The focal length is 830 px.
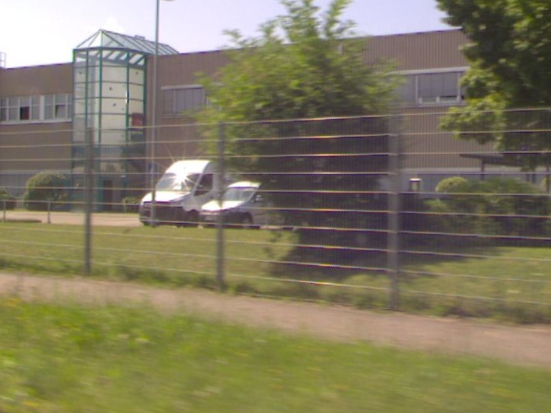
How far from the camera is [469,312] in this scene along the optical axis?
27.3 ft

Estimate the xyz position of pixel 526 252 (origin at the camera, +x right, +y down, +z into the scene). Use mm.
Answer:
(3259, 567, 10585)

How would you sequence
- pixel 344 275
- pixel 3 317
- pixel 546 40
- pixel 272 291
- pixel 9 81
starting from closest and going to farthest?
1. pixel 3 317
2. pixel 272 291
3. pixel 344 275
4. pixel 546 40
5. pixel 9 81

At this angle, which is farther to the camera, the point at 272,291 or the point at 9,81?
the point at 9,81

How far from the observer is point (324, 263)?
1125 cm

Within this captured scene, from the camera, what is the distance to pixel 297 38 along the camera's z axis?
38.2 ft

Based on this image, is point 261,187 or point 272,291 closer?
point 272,291

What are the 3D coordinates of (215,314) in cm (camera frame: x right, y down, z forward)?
(-61, 109, 891)

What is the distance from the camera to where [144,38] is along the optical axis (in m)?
60.9

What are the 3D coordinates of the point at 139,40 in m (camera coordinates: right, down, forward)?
(-9.53, -11.23, 58.86)

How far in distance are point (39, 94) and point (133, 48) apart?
10869mm

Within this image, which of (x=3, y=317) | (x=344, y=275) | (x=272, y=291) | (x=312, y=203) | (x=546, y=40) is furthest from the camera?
(x=546, y=40)

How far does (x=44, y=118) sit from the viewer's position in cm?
6269

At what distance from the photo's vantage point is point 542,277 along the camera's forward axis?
9.38 m

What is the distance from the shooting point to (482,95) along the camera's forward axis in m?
18.1

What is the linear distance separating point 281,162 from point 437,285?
3.52 metres

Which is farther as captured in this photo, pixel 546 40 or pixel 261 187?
pixel 546 40

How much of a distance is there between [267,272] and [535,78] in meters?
6.56

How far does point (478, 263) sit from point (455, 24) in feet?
23.4

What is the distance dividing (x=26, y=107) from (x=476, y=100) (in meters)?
58.6

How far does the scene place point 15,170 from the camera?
42.8ft

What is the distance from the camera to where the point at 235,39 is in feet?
37.1

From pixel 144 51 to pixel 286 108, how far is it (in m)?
46.9
